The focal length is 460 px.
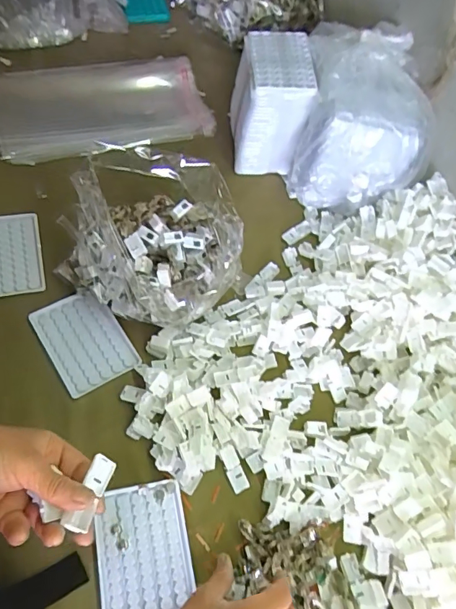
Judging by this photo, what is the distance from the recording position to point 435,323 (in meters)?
0.617

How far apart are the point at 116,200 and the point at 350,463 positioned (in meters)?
0.437

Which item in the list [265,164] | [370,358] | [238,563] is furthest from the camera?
[265,164]

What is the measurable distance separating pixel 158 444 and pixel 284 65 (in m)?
0.526

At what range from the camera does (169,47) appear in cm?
88.7

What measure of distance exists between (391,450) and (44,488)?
0.376 m

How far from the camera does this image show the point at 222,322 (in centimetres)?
60.6

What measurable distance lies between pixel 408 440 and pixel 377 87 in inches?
17.89

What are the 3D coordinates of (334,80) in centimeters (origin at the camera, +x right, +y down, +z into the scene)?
(13.8, -29.0, 61.8)

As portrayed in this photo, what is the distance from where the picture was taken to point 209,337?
22.98 inches

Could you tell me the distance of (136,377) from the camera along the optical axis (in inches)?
21.92

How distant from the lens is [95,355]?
22.38 inches

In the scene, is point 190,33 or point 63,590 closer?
point 63,590

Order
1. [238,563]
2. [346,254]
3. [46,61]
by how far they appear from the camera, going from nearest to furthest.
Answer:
[238,563]
[346,254]
[46,61]

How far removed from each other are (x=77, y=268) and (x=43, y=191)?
173 mm

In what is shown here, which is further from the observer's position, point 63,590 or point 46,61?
point 46,61

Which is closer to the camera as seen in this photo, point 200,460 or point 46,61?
point 200,460

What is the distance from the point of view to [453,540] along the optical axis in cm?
46.6

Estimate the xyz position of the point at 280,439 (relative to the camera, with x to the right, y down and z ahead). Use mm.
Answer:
(62, 159, 536)

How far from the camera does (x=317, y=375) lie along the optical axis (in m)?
0.588

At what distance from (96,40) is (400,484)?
866 mm

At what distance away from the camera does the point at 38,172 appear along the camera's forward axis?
0.694m

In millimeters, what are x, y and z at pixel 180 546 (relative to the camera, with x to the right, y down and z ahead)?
(-50, 256, 474)
